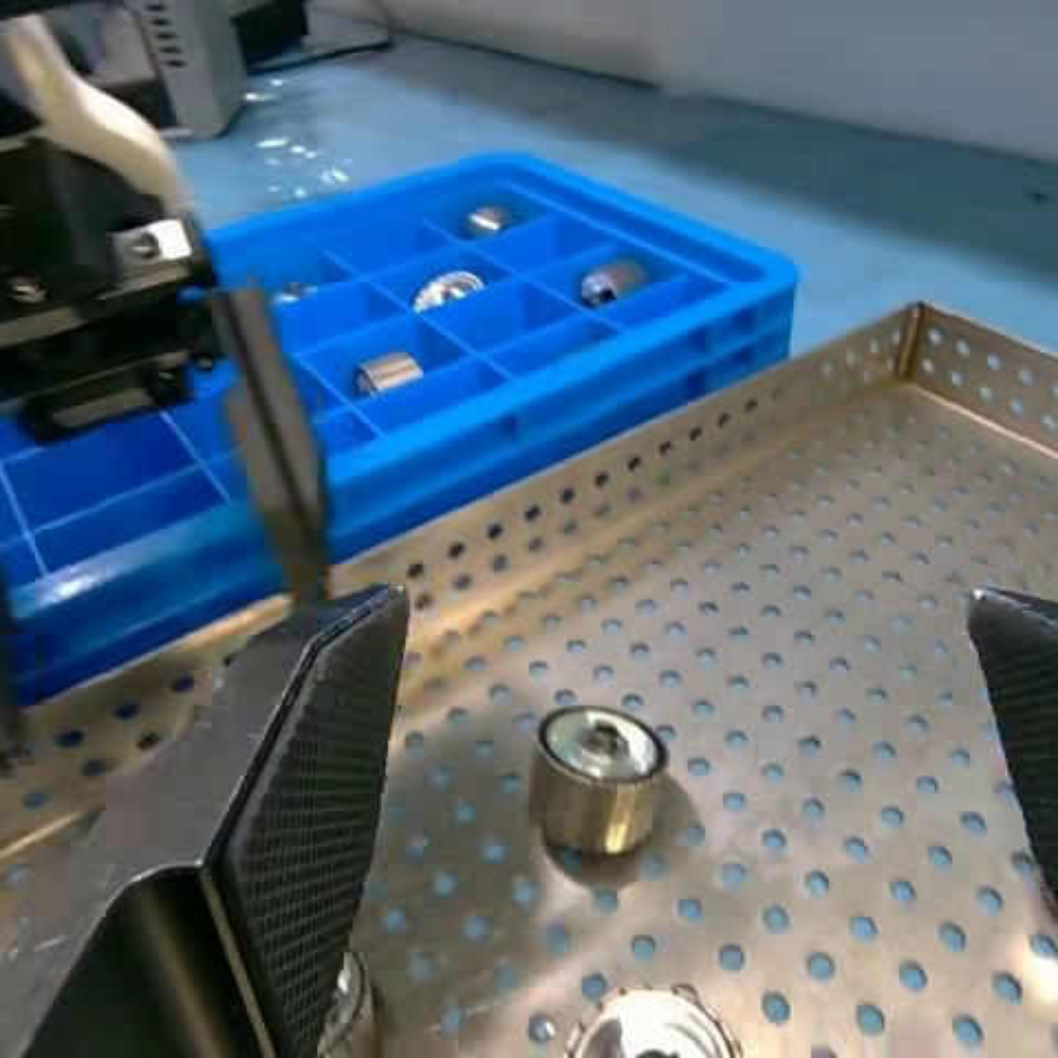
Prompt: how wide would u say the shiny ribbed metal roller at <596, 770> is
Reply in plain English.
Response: 0.033 m, roughly.

